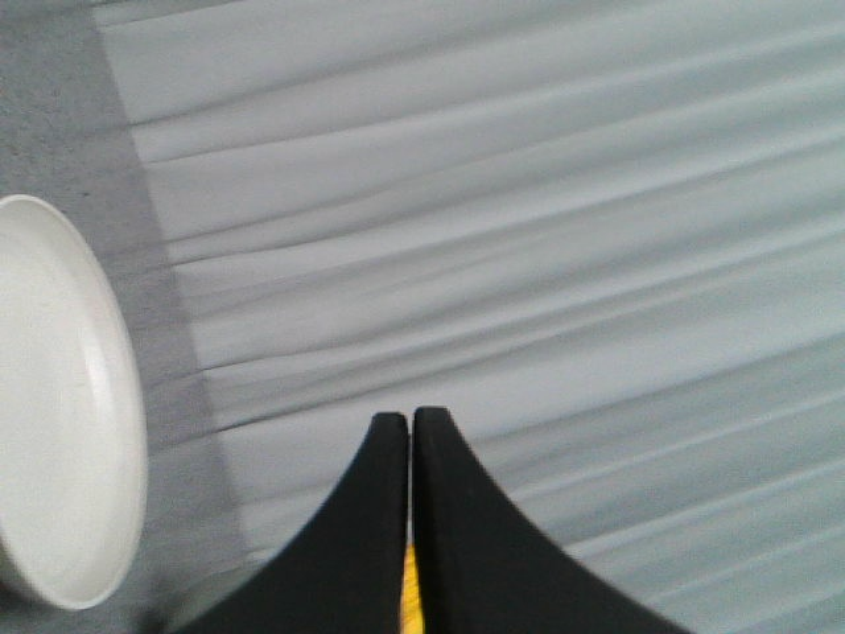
Please tell me the depth of the white plate @ column 61, row 422 as seen from the camera. Report lengths in millimetres. No need to be exact. Return JSON. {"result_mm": 380}
need to line the fingers up with the white plate @ column 61, row 422, which way, left or right? Return JSON. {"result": "left"}
